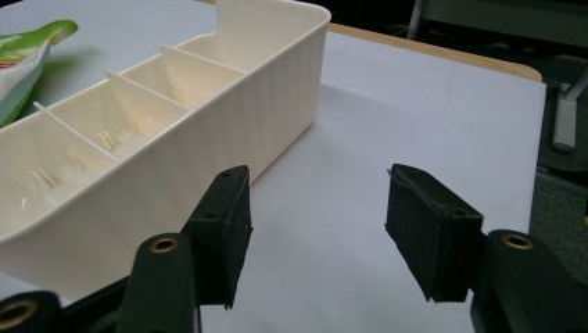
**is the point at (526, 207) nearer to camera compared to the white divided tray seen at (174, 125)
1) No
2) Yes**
1) No

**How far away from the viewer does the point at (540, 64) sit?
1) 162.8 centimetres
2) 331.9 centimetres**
1) 162.8 centimetres

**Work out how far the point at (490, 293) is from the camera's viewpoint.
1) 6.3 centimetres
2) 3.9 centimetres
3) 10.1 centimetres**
1) 6.3 centimetres

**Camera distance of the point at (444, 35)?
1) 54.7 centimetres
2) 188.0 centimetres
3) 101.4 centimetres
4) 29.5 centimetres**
2) 188.0 centimetres

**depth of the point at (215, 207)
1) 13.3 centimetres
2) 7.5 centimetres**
2) 7.5 centimetres

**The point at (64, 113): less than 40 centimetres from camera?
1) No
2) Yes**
2) Yes

